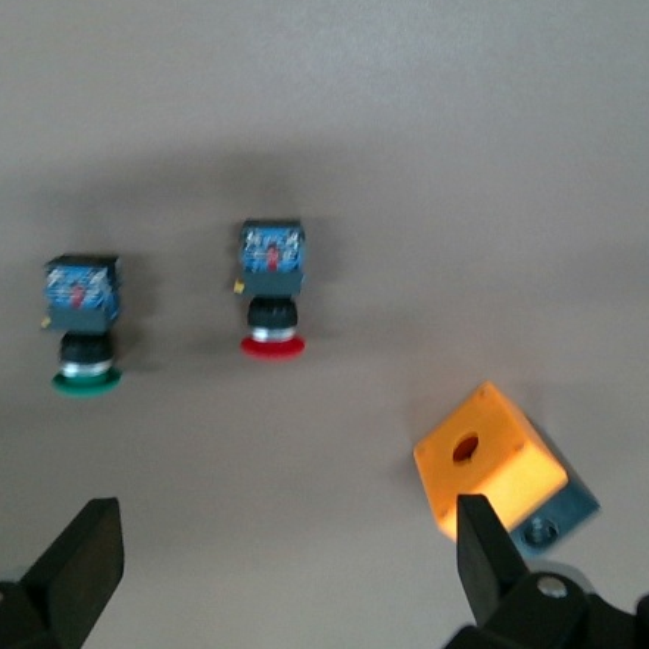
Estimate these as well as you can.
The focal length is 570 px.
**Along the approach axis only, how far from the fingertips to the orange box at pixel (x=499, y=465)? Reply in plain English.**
The gripper's remaining advance to be level with the orange box is 14.2cm.

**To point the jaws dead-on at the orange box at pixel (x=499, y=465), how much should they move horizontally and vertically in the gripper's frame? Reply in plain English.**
To line the gripper up with the orange box at pixel (x=499, y=465) in its own frame, it should move 10.7cm to the right and 4.9cm down.

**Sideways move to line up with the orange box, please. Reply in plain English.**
The off-center distance of the orange box from the gripper centerline is 10.7cm to the right.

